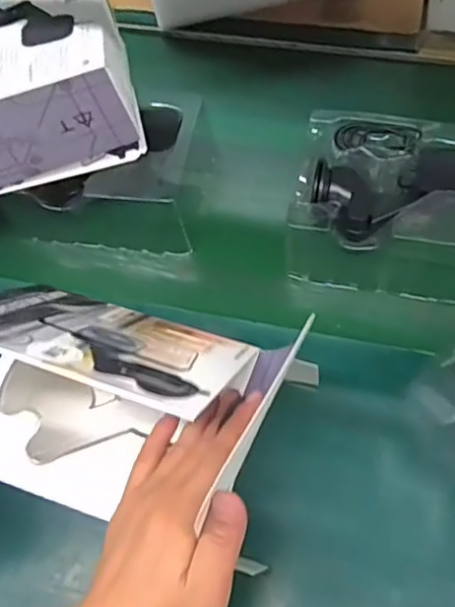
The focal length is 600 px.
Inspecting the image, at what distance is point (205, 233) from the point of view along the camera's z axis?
2.124ft

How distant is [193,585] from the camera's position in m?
0.342

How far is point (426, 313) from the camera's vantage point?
0.580 meters

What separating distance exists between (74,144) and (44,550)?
0.350 metres

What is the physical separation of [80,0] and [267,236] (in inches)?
11.72

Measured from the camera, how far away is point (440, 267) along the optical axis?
57.2 centimetres

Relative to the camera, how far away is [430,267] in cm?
57.6

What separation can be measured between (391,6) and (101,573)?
0.746 metres

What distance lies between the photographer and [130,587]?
35.4 cm

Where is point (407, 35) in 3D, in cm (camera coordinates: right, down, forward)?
(23.0, -34.3, 72.4)

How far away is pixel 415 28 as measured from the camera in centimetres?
73.8

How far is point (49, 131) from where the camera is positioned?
54.3 centimetres

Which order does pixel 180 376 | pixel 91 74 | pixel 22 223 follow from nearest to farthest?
pixel 180 376
pixel 91 74
pixel 22 223

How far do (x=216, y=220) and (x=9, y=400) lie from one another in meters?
0.282

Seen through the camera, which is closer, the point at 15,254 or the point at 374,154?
the point at 374,154

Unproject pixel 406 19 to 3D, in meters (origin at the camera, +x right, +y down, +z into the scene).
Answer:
(0.238, -0.378, 0.750)

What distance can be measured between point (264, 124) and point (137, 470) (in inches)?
22.84

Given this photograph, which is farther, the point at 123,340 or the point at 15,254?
the point at 15,254

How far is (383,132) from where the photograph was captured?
0.597 metres

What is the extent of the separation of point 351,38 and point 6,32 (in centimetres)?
42.5

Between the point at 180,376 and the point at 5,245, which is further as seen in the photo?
the point at 5,245

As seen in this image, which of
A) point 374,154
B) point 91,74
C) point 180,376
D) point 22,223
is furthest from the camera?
point 22,223

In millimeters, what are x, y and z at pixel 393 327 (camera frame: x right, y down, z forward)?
(167, 23, 590)
